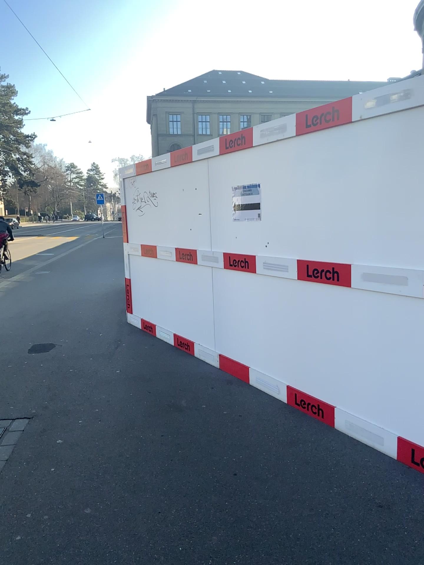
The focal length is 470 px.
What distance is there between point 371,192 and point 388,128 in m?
0.36

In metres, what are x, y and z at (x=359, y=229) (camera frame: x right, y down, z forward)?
(0.91, -0.28, 2.85)

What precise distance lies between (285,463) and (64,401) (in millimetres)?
1939

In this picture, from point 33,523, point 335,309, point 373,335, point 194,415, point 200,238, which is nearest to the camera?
point 33,523

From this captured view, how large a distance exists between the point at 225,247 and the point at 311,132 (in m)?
1.40

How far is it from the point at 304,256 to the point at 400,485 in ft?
5.02

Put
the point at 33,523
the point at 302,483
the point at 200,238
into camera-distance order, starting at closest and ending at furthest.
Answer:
1. the point at 33,523
2. the point at 302,483
3. the point at 200,238

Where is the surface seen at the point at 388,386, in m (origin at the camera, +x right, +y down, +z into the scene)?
(1.06, 0.66, 2.80)

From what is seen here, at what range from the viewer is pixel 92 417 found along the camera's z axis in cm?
351

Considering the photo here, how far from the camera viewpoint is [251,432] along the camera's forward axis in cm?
316

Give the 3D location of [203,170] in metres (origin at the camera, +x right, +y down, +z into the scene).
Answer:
(-0.07, -1.00, 4.40)

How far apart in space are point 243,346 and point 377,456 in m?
1.59

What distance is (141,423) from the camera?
3.38 metres

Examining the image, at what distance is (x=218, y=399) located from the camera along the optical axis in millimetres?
3736

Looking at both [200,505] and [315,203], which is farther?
[315,203]

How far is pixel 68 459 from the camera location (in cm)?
294

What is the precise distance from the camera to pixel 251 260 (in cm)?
387

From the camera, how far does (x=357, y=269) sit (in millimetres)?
2891

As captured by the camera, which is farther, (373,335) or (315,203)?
(315,203)

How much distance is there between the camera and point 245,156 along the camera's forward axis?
3.80 metres

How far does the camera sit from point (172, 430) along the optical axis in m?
3.26

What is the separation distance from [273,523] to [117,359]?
296 cm
